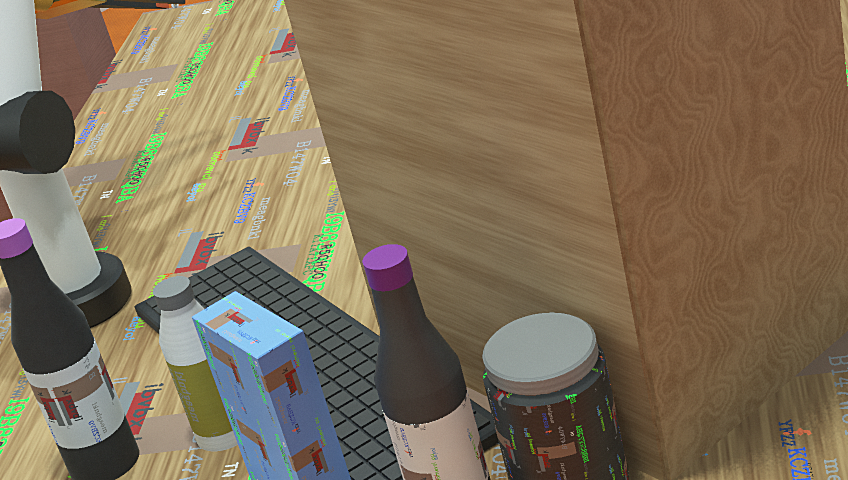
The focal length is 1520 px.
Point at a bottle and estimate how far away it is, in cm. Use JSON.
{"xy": [420, 379], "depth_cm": 101.2}
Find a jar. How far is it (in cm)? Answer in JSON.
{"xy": [553, 401], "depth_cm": 101.6}
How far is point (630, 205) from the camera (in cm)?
98.4
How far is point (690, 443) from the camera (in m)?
1.096
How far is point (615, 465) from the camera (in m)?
1.066
